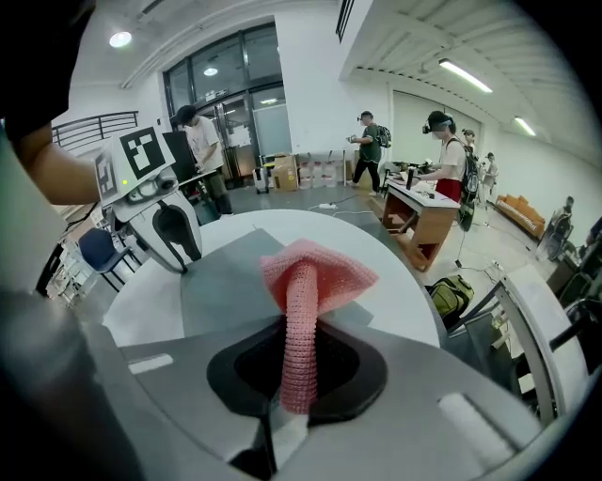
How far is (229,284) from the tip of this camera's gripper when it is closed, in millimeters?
94

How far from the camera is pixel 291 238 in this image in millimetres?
240

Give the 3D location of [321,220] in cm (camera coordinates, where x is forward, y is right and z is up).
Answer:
(28.5, 4.5, 5.0)

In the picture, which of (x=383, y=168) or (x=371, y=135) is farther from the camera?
(x=383, y=168)

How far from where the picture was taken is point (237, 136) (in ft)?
9.989

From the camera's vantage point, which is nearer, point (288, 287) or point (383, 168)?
point (288, 287)

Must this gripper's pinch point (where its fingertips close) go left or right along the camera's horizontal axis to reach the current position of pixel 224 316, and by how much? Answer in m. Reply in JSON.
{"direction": "left", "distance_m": 0.068}

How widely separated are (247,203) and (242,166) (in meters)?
1.738

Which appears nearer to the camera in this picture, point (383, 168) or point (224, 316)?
point (224, 316)

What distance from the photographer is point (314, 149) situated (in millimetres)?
2988

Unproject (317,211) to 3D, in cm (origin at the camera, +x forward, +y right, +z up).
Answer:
(194.9, 25.4, 46.3)

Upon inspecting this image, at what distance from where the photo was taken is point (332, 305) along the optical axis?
0.097 metres

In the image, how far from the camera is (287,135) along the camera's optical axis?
9.943 feet

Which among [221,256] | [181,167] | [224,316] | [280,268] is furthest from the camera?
[181,167]

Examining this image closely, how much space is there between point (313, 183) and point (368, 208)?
5.175 feet

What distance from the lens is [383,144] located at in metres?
2.060

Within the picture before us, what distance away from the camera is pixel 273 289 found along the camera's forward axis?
96mm

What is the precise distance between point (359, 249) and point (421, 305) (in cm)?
10.8

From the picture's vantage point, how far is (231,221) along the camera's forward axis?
329 mm

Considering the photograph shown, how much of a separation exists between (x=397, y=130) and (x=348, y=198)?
254.1cm

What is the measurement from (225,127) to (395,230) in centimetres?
450.0

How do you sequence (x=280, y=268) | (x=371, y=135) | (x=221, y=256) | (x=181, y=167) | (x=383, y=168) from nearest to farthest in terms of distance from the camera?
1. (x=280, y=268)
2. (x=221, y=256)
3. (x=181, y=167)
4. (x=371, y=135)
5. (x=383, y=168)

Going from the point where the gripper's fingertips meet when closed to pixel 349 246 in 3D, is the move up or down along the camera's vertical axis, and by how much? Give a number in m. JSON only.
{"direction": "up", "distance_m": 0.050}

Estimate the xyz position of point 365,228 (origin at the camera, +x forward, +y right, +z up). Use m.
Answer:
(1.474, 0.728, 0.178)

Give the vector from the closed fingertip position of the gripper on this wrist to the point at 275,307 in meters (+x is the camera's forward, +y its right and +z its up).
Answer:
(0.020, -0.016, -0.006)

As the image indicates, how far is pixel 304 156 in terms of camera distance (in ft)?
9.181

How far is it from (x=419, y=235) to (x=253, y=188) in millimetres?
3749
